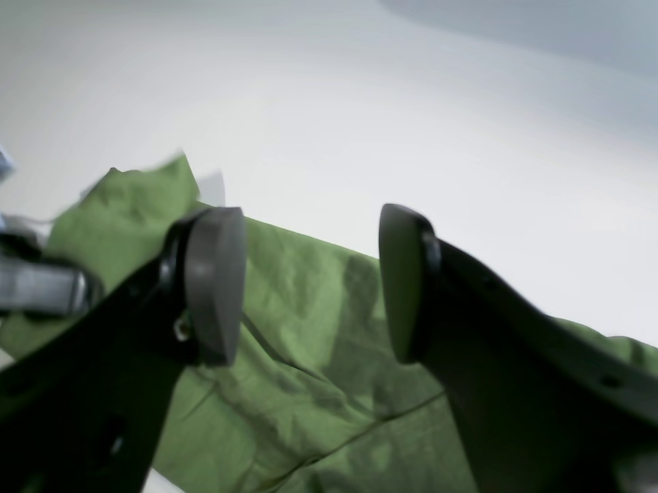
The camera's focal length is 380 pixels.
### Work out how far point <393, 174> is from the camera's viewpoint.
29.8 cm.

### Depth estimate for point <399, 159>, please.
30.2 cm.

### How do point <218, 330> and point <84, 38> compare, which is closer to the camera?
Point <218, 330>.

